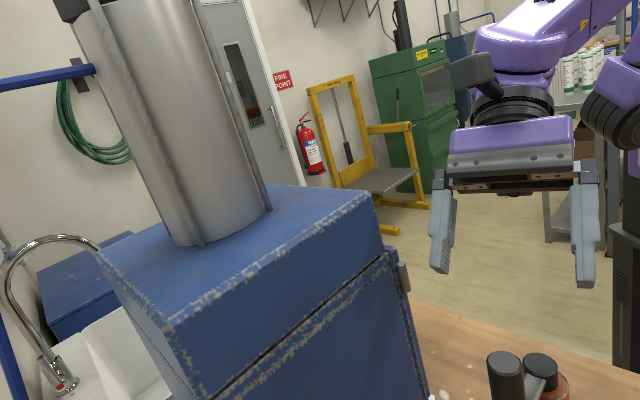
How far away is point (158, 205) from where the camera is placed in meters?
0.365

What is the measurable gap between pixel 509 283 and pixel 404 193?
178.3cm

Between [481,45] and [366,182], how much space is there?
277.1 centimetres

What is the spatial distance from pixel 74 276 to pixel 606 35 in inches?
227.83

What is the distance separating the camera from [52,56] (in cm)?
184.6

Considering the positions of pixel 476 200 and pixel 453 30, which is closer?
pixel 476 200

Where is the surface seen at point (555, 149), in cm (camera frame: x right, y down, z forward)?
(18.6, -4.0, 27.5)

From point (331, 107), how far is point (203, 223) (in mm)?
2977

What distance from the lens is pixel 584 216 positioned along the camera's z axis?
0.255 meters

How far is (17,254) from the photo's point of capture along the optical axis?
0.750 metres

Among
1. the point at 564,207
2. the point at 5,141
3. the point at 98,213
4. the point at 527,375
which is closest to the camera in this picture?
the point at 527,375

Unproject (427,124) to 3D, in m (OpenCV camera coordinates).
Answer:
(0.986, -0.693, 3.181)

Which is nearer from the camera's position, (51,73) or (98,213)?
(51,73)

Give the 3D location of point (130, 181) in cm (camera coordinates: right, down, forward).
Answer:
(-116.7, -11.4, 213.6)

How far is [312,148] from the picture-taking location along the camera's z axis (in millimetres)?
2858

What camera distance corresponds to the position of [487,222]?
8.775 feet

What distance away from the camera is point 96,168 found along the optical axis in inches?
79.28

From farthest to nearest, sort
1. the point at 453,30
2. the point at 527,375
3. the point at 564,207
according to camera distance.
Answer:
the point at 453,30 > the point at 564,207 > the point at 527,375

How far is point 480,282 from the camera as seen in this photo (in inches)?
81.40

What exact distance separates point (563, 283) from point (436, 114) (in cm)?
188.9

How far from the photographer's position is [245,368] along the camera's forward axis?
28.7 cm

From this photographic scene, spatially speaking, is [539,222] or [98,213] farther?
[539,222]

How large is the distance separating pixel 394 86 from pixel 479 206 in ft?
4.342
